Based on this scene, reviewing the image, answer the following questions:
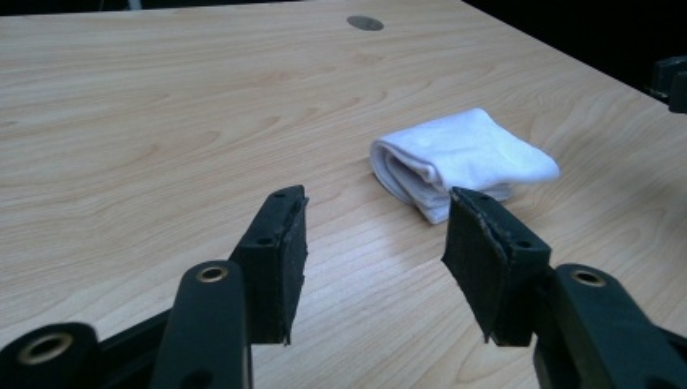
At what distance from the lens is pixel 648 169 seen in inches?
12.80

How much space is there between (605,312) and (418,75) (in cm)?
36.5

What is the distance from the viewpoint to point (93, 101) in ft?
0.872

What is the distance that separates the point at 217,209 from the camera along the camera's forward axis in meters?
0.214

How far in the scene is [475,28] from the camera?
525 mm

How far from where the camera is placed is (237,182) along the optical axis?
232 millimetres

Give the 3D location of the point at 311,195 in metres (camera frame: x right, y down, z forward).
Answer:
(-0.021, 0.000, 0.235)

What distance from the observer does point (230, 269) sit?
63 millimetres

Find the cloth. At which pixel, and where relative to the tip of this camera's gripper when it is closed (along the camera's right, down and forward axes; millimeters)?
(462, 159), offset (62, -29, 97)

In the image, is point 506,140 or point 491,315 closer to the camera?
point 491,315

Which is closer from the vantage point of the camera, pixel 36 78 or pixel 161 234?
pixel 161 234

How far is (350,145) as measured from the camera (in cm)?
27.9

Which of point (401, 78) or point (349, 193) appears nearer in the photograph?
point (349, 193)

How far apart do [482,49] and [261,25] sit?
0.288 metres

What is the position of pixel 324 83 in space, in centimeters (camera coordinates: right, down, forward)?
(-1.8, -10.8, 34.0)

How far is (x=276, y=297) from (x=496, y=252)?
0.152 ft

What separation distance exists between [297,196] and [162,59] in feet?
1.012

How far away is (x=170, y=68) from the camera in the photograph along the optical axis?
31.4cm
